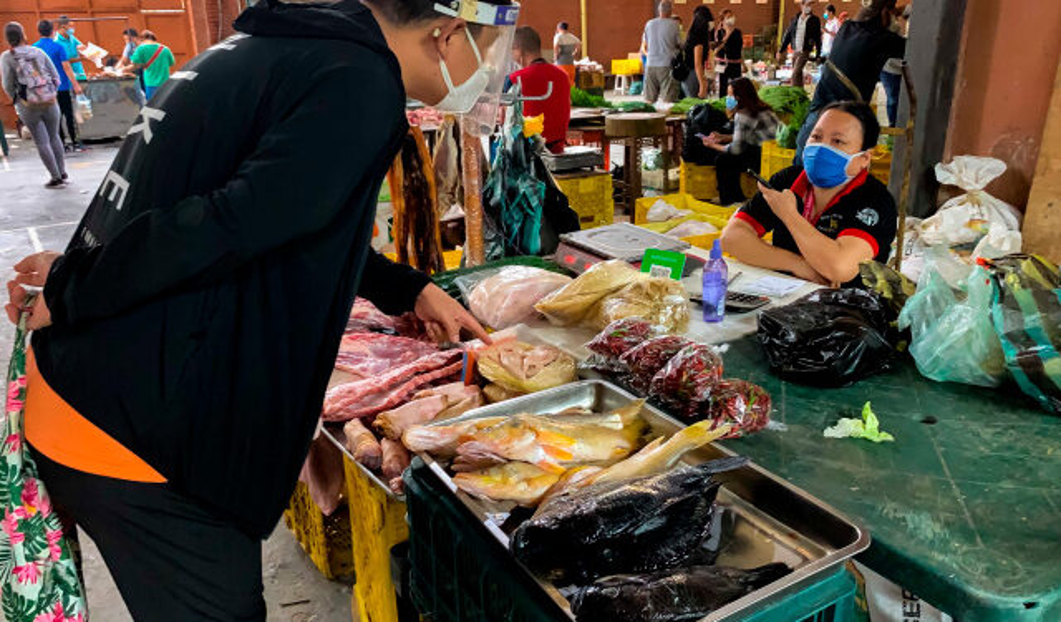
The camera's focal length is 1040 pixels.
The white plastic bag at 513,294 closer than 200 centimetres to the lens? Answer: Nope.
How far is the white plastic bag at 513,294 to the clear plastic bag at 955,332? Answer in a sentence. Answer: The estimated distance from the clear plastic bag at 955,332 to the white plastic bag at 513,294 is 102 centimetres.
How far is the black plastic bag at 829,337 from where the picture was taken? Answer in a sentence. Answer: The distance from the camera to the black plastic bag at 829,337 is 212 centimetres.
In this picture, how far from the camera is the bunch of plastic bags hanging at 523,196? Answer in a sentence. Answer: The range from the camera to the bunch of plastic bags hanging at 523,196 is 380 centimetres.
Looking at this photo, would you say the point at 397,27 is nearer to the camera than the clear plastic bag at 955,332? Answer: Yep.
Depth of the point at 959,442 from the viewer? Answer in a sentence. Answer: Seen from the camera, the point at 959,442 lies at a depth of 195 centimetres.
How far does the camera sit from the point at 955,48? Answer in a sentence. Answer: The depth of the point at 955,48 is 409 centimetres.
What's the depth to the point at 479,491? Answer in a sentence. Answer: In camera coordinates, the point at 479,491 has a depth of 180 centimetres.
